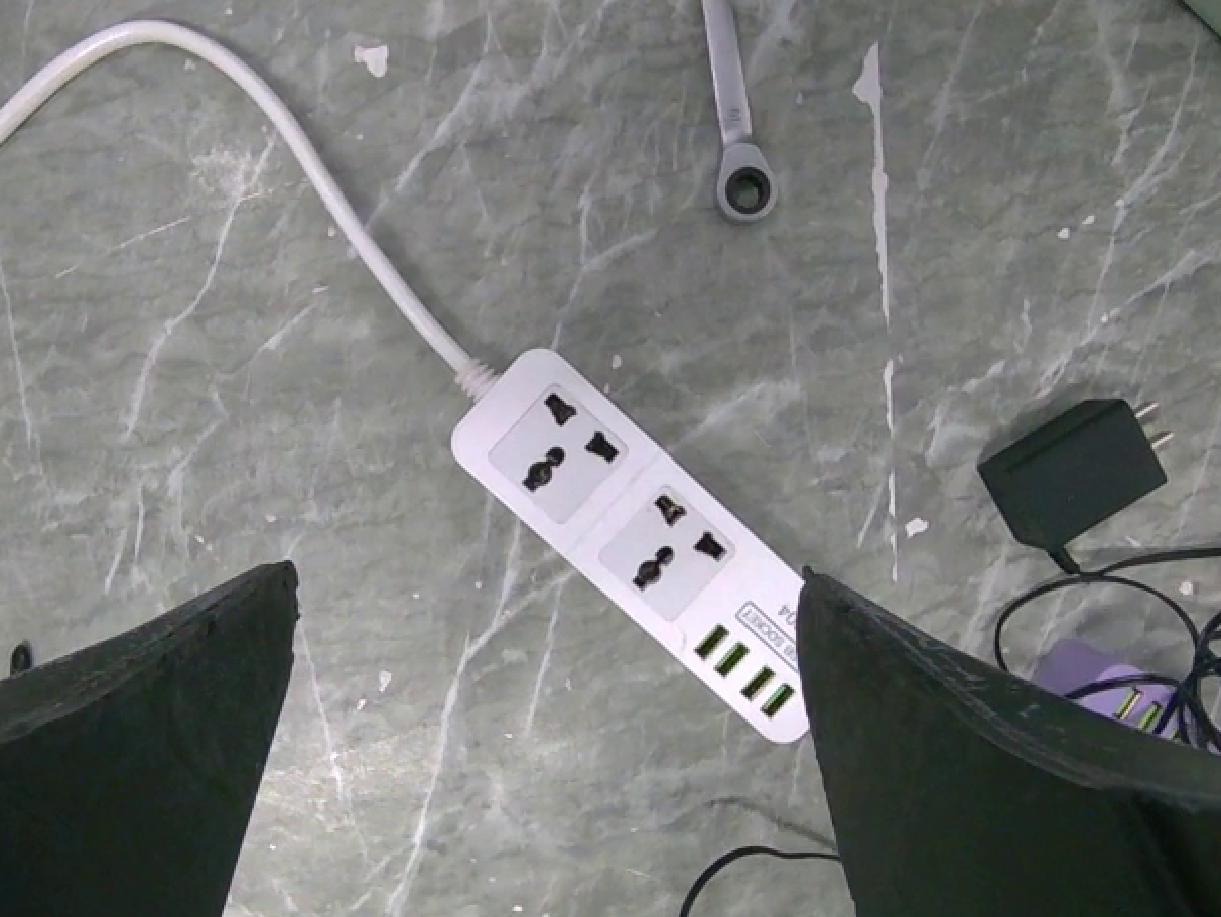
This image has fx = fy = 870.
The physical width of the loose black adapter comes out to 1.5 inches.
The depth at the wrench is 12.0 inches.
A straight line from the loose black adapter located at [1072, 468] to the white power strip located at [635, 529] would be 6.1 inches long.
